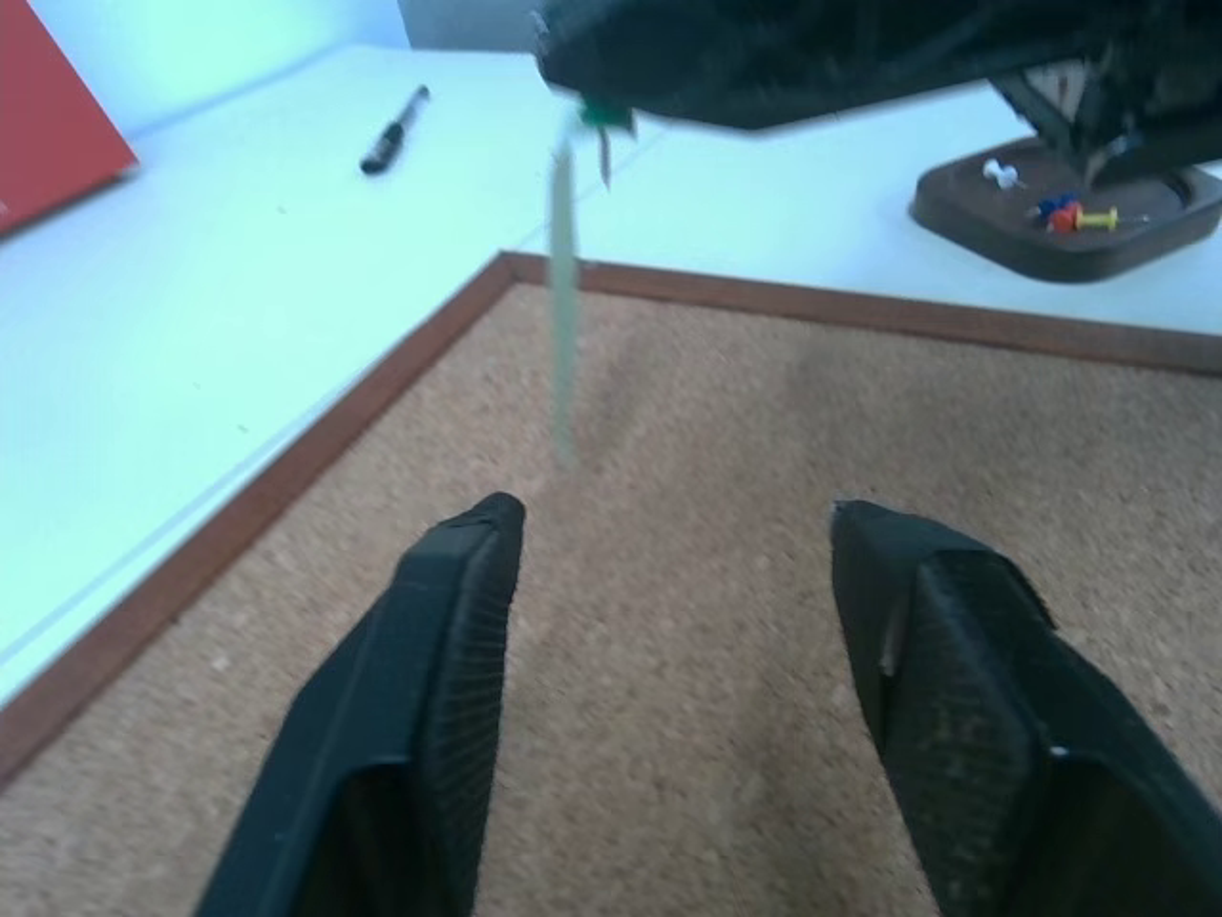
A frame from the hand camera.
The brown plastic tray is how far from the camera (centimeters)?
28.9 centimetres
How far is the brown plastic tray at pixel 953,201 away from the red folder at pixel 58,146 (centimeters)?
51.5 centimetres
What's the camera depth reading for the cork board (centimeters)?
14.8 centimetres
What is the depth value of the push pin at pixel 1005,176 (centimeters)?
29.7 centimetres
